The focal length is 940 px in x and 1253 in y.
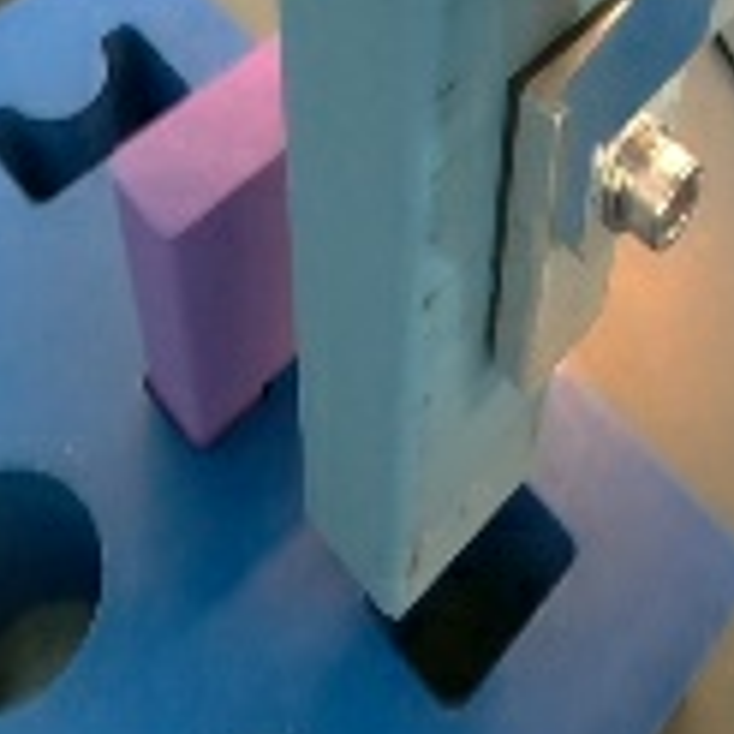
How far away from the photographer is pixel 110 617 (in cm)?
19.1

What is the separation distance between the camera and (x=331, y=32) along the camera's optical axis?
0.120m

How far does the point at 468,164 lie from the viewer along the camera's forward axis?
12.4 centimetres

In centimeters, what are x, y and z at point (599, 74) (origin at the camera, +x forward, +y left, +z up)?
(11.5, -2.9, 2.7)

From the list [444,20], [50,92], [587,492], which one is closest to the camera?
[444,20]

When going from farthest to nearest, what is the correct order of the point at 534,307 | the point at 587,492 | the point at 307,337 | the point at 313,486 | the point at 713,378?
the point at 713,378 → the point at 587,492 → the point at 313,486 → the point at 307,337 → the point at 534,307

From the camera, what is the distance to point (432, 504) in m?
0.165

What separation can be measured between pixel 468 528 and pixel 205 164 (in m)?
0.072

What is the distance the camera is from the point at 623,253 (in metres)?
0.310

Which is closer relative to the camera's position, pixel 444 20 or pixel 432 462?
pixel 444 20

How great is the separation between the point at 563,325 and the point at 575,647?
2.80 inches

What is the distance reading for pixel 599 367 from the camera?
288 millimetres

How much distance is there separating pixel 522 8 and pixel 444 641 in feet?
0.496

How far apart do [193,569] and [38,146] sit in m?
0.115

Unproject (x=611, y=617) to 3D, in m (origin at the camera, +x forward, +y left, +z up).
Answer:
(0.196, -0.052, -0.040)

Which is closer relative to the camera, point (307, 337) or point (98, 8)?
point (307, 337)

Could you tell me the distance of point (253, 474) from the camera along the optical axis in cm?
20.9

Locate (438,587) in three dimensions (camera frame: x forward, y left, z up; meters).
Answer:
(0.249, -0.019, -0.045)

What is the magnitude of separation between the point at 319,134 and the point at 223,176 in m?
0.052

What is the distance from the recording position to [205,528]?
0.202 m

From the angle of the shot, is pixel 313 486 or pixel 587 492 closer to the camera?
pixel 313 486

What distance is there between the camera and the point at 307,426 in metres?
0.170
